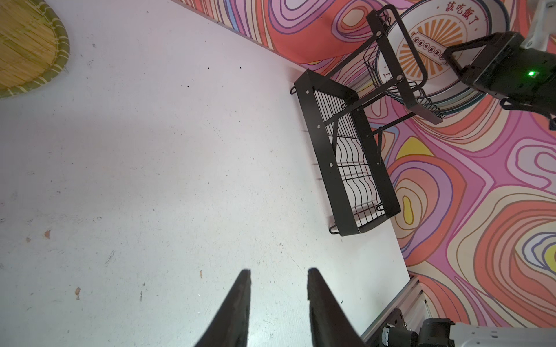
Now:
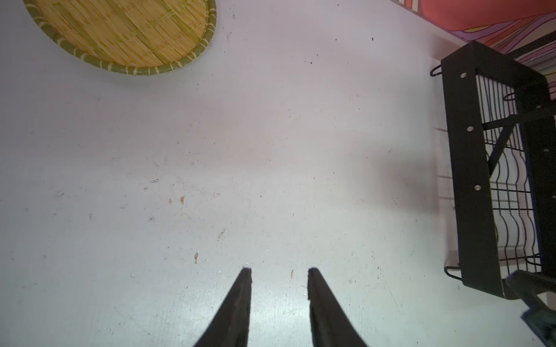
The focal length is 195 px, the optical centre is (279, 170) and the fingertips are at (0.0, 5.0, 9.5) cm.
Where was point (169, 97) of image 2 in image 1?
[12, 125]
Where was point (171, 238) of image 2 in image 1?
[35, 281]
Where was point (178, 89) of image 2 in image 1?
[25, 116]
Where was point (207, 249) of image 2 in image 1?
[93, 280]
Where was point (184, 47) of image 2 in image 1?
[28, 72]
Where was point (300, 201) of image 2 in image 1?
[198, 205]
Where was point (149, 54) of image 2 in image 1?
out of view
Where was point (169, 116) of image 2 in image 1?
[14, 146]
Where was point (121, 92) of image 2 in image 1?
out of view
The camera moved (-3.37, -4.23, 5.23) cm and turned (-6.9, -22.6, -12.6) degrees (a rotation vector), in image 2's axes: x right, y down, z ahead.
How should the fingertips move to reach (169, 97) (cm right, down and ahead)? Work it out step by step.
In image 1: (12, 125)
Lens distortion: small, but non-square pixels can throw off triangulation
Estimated depth ~ 23.2 cm
Right of the camera ~ -13.1 cm
Down from the camera ~ -8.2 cm
From the fingertips = (right, down, depth) - fingertips = (-13.1, -8.2, 23.2) - (0.0, 5.0, 9.5) = (-13.1, -13.2, 13.7) cm
Between the fingers? no
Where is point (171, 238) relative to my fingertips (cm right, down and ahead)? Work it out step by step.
In image 1: (35, 281)
Lens distortion: small
Corrected for the turn = (35, 281) rotated by (6.9, 22.6, 12.6) degrees = (167, 194)
Disparity in y = 194 - 238 = -44 px
Pixels from centre = 194 - 170 = 24 px
Depth = (focal length * move down - pixels from centre * move ahead) / disparity = (195 * (-4.23) - 24 * 5.23) / (-44) = (-824.85 - 125.52) / (-44) = -950.37 / (-44) = 21.6 cm
Right of the camera ~ -12.0 cm
Down from the camera ~ 7.0 cm
From the fingertips = (right, down, depth) - fingertips = (-12.0, 7.0, 21.6) - (0.0, 5.0, 9.5) = (-12.0, 2.0, 12.1) cm
Between the fingers? no
